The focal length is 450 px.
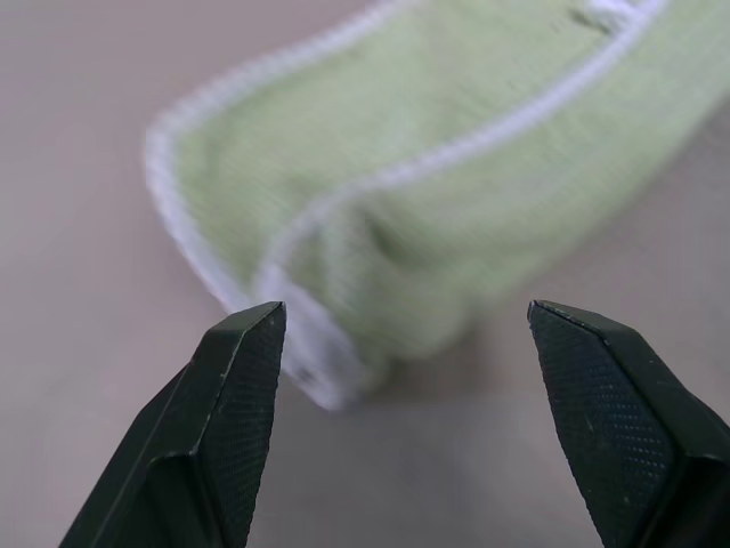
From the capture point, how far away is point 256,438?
78mm

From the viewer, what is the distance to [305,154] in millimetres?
180

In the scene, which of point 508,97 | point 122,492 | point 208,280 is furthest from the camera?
point 508,97

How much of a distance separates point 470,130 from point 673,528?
0.537 ft

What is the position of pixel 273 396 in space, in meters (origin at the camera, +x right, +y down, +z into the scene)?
(-0.019, 0.025, 0.091)

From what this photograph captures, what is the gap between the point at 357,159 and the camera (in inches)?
7.07

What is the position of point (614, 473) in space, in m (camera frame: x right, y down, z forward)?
(0.039, 0.031, 0.070)

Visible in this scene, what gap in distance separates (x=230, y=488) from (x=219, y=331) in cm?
2.5

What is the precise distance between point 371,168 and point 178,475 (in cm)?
14.0

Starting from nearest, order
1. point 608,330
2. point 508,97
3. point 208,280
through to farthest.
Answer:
point 608,330, point 208,280, point 508,97

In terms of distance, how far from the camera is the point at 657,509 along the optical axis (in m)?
0.06

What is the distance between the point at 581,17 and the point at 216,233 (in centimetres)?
22.3

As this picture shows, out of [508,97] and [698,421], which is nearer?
[698,421]

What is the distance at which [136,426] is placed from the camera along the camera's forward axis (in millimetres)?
62

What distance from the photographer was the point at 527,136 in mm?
191

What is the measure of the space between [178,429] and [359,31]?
0.722 feet

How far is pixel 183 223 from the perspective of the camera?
0.16 metres

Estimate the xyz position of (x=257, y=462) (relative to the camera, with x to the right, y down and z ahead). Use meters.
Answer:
(-0.019, 0.033, 0.079)

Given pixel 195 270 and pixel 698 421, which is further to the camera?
pixel 195 270

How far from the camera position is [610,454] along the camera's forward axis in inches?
2.77

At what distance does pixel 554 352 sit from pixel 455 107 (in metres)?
0.14

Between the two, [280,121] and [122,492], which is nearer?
[122,492]

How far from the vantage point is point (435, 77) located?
21.0cm
